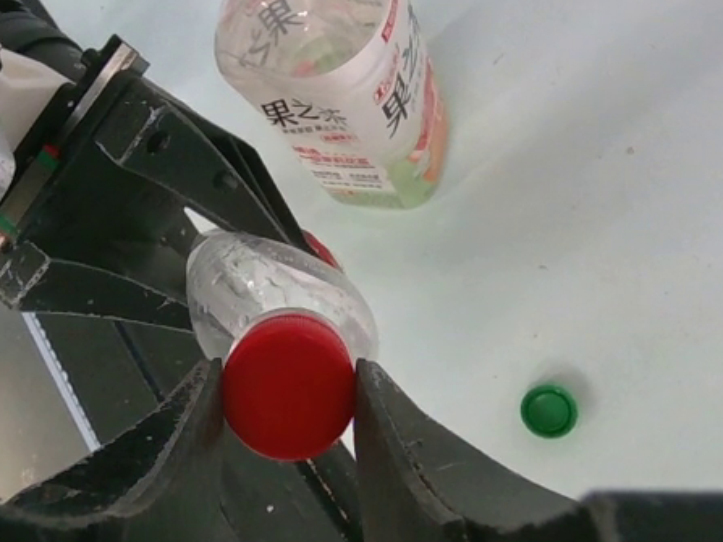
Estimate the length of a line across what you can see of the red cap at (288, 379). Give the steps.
Physical span: about 3.3 cm
Edges: (288, 314), (288, 460)
Span in pixels = 460 - 314 = 146 px
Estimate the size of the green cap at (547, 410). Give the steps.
Physical span: about 3.0 cm
Edges: (521, 410), (578, 410)
Span in pixels = 578 - 521 = 57 px
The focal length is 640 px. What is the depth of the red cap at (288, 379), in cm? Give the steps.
Depth = focal length * physical span / span in pixels = 640 * 3.3 / 146 = 14.5 cm
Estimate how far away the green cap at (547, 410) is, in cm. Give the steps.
Depth = focal length * physical span / span in pixels = 640 * 3.0 / 57 = 33.7 cm
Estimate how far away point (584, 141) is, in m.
0.39
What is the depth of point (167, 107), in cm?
17.5
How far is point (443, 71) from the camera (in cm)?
42.9
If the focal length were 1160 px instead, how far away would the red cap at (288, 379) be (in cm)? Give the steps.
Depth = focal length * physical span / span in pixels = 1160 * 3.3 / 146 = 26.2 cm
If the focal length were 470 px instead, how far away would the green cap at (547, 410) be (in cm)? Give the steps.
Depth = focal length * physical span / span in pixels = 470 * 3.0 / 57 = 24.7 cm
